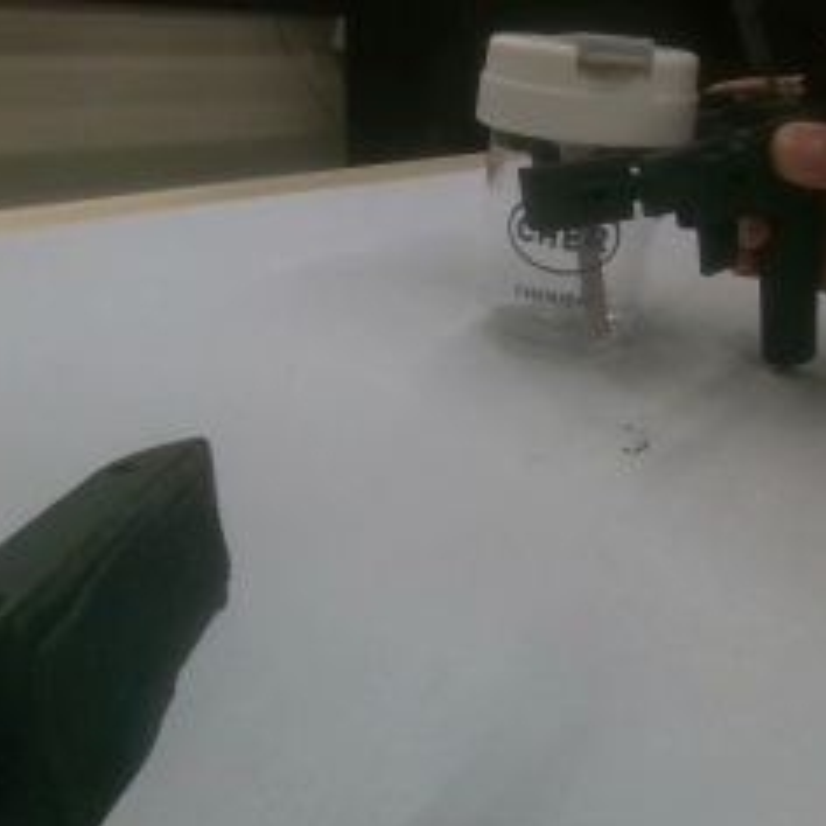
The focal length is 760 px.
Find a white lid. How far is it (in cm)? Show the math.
Location: (575, 89)
Edges: (482, 83), (695, 96)
Size in the image = √((695 - 482)² + (96 - 83)²) = 213 px
Real size ≈ 7.7 cm
Depth = focal length · real size / size in the image = 760 · 7.7 / 213 = 27.5 cm
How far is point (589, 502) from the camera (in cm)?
23.9
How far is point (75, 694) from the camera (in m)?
0.06
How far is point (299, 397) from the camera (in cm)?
27.2
